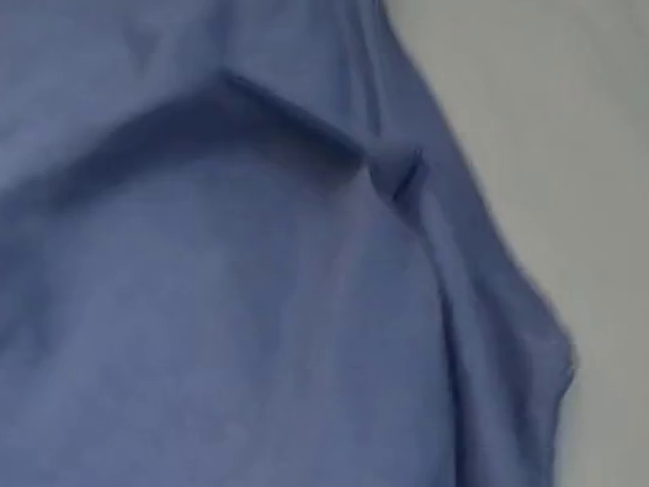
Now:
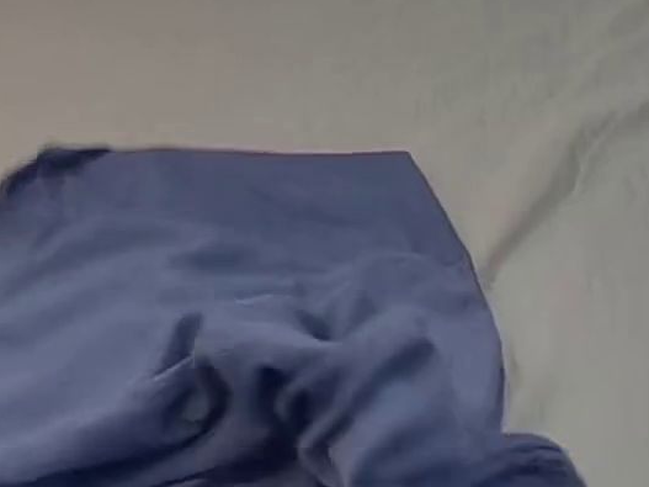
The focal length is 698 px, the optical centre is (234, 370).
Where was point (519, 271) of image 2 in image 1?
out of view
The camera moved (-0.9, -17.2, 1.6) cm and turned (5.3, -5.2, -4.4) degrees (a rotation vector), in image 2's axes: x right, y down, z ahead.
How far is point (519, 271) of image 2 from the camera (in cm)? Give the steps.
Same point in image 1: out of view, so can't triangulate
Estimated depth ≈ 30.3 cm
